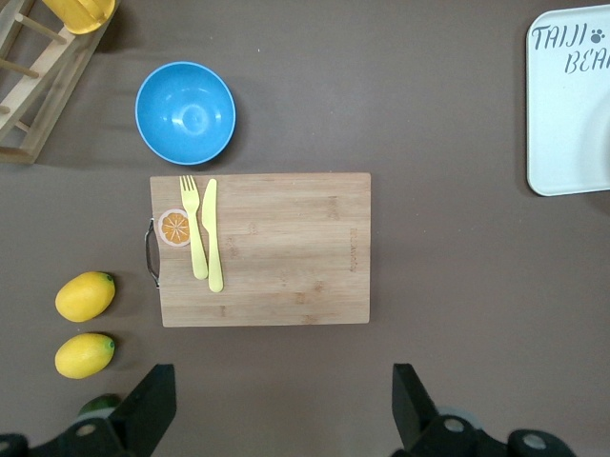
Question: Describe the move, relative to the hand, that would put the fingertips at the yellow plastic fork seen at (189, 192). (Unit: inches) Use a full sentence.
Answer: My fingers reach the yellow plastic fork seen at (189, 192) once I move 6.5 inches left, 3.4 inches up and 15.3 inches forward.

Question: As the gripper's camera sees it, which way, up or down, to aim at the cutting board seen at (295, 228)? Use a full sentence.
Answer: For the fingers to point right at the cutting board, the wrist-cam view says move up.

Question: Tell me how much farther the gripper must advance to line up with the cutting board. (Unit: inches) Use a full sentence.
Answer: To be level with the cutting board, the gripper must still advance 15.7 inches.

